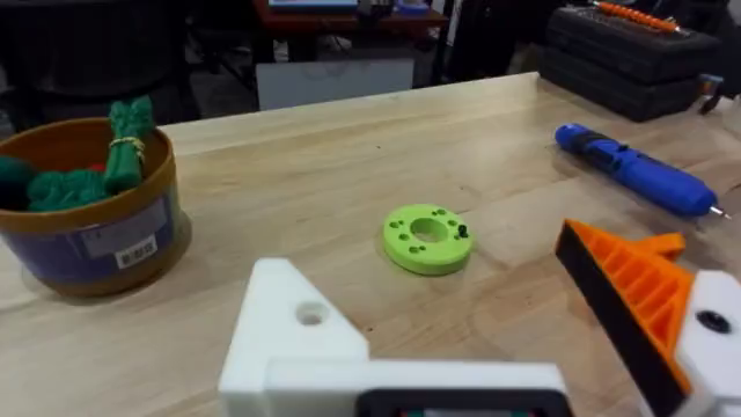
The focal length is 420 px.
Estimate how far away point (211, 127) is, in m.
0.587
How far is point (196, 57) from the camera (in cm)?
286.9
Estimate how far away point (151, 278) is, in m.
0.370
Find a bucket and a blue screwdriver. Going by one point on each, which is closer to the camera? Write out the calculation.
Bucket: pixel (94, 226), depth ≈ 29.8 cm
Blue screwdriver: pixel (637, 173), depth ≈ 51.9 cm
Compare the depths: 29.8 < 51.9
Answer: bucket
